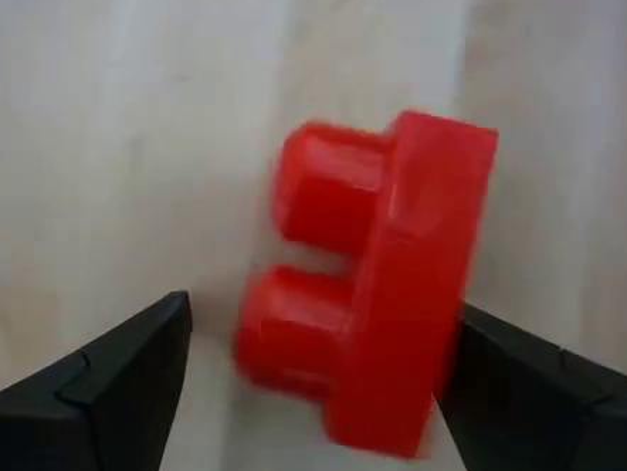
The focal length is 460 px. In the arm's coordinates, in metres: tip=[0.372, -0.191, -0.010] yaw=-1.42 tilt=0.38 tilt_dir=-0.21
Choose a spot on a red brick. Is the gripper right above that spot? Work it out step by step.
Red brick: at (383, 288)
Going straight down, the gripper lands at: (307, 308)
Offset right in the image ≈ 0.004 m
Offset up in the image ≈ 0.008 m
Image right, in the arm's axes = (cos(yaw), sin(yaw)) = (cos(-1.42), sin(-1.42)) = (0.150, -0.989)
Image up, in the arm's axes = (-sin(yaw), cos(yaw)) = (0.989, 0.150)
Move = offset right · image right + offset up · image up = 0.004 · (0.150, -0.989) + 0.008 · (0.989, 0.150) = (0.009, -0.003) m
Target = tip + move = (0.372, -0.191) + (0.009, -0.003) = (0.381, -0.194) m
Distance to move = √(0.009² + (-0.003)²) = 0.009 m
Lined up (within 0.02 m)? 0.009 < 0.02, so yes
